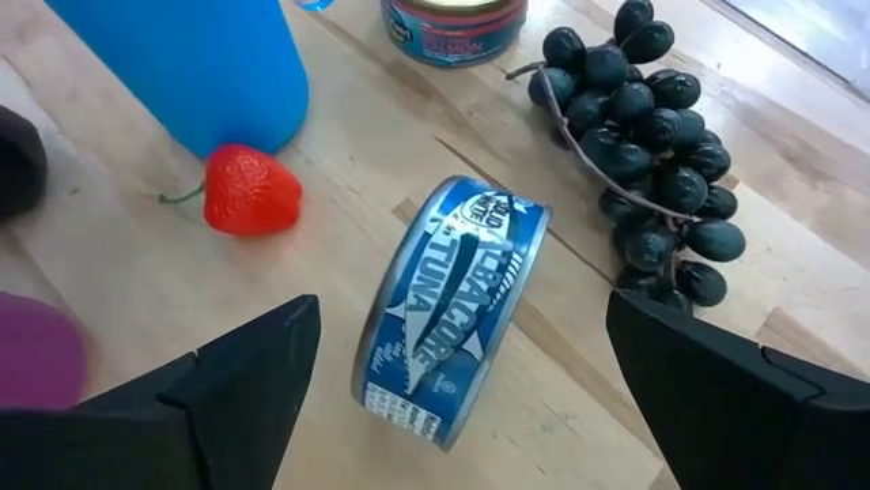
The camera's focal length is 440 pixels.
If the gripper closed right now aiming at the small strawberry at <252, 192>, on which side of the gripper, from the camera's view, would the small strawberry at <252, 192> be left behind, right or left?
Answer:
left
If this photo were rotated 90 degrees counterclockwise, would the small strawberry at <252, 192> end up nearer the top or bottom?
Answer:
bottom
